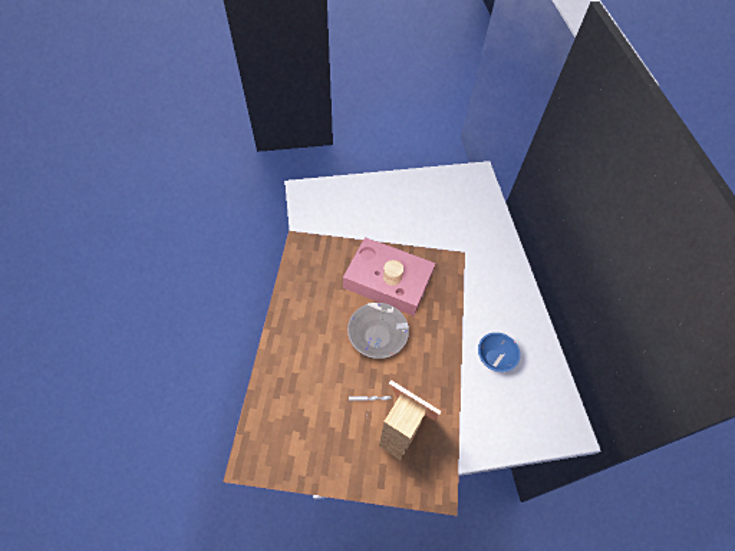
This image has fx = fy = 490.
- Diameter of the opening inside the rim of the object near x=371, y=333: 12.6 cm
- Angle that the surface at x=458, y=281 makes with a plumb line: 90 degrees
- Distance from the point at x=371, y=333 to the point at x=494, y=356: 27.3 cm
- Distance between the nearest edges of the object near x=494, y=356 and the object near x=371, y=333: 14.8 cm
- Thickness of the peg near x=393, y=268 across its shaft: 4.3 cm
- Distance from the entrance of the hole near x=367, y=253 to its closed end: 1.3 cm
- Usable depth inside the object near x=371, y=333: 3.6 cm
